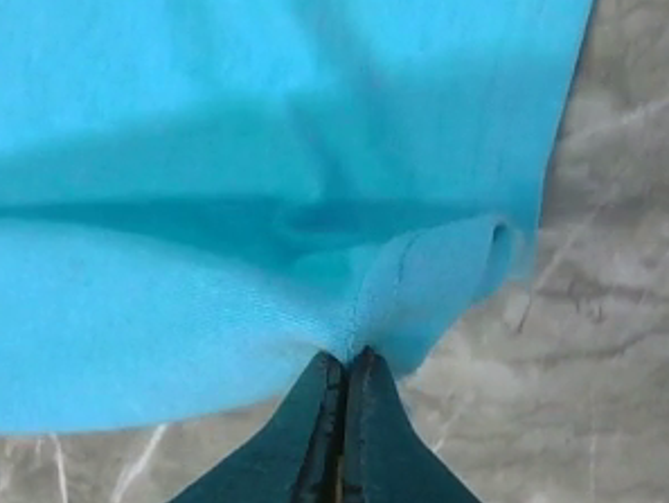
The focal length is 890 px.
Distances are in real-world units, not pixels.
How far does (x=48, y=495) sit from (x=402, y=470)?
22.9 cm

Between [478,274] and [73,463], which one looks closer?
[478,274]

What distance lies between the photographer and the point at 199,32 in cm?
21.9

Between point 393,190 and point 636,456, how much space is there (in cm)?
10.3

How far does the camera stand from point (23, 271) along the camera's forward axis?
24.9cm

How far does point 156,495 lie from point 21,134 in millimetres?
119

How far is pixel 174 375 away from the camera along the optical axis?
0.827 feet

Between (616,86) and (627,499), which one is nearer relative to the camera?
(616,86)

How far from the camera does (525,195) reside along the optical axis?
0.22m

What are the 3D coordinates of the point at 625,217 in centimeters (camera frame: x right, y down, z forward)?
(7.3, -0.8, 21.9)

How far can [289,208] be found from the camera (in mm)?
229

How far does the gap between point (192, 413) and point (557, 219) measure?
0.12 meters

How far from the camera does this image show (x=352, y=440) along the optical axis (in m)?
0.10

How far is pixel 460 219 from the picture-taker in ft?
0.72

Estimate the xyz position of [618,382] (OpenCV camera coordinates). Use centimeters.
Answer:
(7.7, 3.5, 23.7)

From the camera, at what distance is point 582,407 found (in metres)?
0.24

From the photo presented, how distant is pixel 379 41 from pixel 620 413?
0.12 metres

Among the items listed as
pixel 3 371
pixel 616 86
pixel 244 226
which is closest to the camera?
pixel 616 86

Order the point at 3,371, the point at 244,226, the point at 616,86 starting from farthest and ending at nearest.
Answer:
the point at 3,371 → the point at 244,226 → the point at 616,86

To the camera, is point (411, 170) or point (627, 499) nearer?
point (411, 170)

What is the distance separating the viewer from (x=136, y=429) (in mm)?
274

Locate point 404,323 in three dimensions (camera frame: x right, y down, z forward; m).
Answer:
(0.014, 0.014, 0.169)

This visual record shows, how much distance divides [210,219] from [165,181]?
1.5cm
